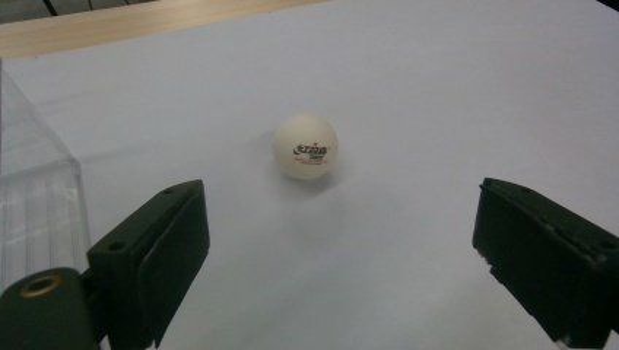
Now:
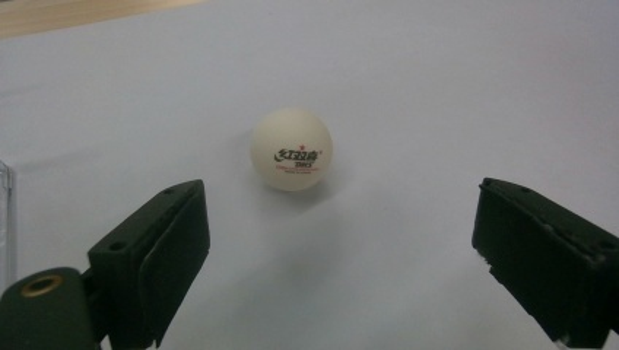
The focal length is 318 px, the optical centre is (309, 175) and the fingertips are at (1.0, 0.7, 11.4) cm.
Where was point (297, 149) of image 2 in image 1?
[311, 145]
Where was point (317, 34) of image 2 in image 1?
[323, 49]
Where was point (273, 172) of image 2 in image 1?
[292, 164]
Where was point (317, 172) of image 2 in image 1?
[326, 164]
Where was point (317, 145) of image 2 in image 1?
[326, 142]
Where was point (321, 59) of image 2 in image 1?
[327, 71]
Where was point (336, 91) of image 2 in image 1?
[340, 99]
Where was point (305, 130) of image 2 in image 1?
[317, 131]
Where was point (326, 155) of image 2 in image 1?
[333, 151]
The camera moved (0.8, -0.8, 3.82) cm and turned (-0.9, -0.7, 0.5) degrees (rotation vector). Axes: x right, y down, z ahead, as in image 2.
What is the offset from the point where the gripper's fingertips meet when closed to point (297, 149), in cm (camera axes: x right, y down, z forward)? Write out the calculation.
In image 1: (311, 145)
Lens distortion: small
Without the rotation = (311, 145) rotated by (0.9, 0.7, -0.5) degrees = (315, 140)
Disparity in x = 315 - 297 = 18 px
Pixels from centre = 315 - 309 = 6 px
Depth = (focal length * move right - pixels from centre * move ahead) / disparity = (318 * 0.8 - 6 * 3.82) / 18 = (254.4 - 22.92) / 18 = 231.48 / 18 = 12.9 cm
Right of the camera = (x - centre x) * depth / focal length = (297 - 309) * 12.9 / 318 = -0.5 cm
Down from the camera = (y - centre y) * depth / focal length = (149 - 175) * 12.9 / 318 = -1.1 cm
Offset = (right, down, depth) - fingertips = (-0.5, -1.1, 12.9) - (1.0, 0.7, 11.4) = (-1.5, -1.8, 1.5) cm
Between the fingers? no
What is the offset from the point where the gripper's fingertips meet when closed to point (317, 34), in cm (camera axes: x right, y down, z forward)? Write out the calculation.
In image 1: (323, 49)
Lens distortion: small
Without the rotation = (323, 49) rotated by (0.9, 0.7, -0.5) degrees = (326, 43)
Disparity in x = 326 - 317 = 9 px, too small to triangulate
Depth: about 24.5 cm
Right of the camera = (x - centre x) * depth / focal length = (317 - 309) * 24.5 / 318 = 0.6 cm
Down from the camera = (y - centre y) * depth / focal length = (34 - 175) * 24.5 / 318 = -10.9 cm
Offset = (right, down, depth) - fingertips = (0.6, -10.9, 24.5) - (1.0, 0.7, 11.4) = (-0.4, -11.6, 13.1) cm
Between the fingers? no
